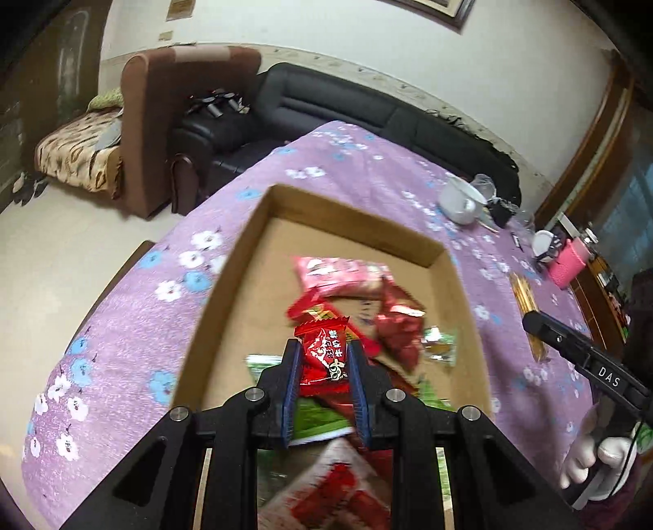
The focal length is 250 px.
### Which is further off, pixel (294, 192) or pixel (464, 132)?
pixel (464, 132)

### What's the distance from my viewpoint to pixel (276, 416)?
about 69 millimeters

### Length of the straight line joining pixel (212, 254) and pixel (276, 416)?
about 159 millimeters

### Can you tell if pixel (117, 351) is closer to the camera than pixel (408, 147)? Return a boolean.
true

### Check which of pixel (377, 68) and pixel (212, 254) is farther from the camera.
pixel (377, 68)

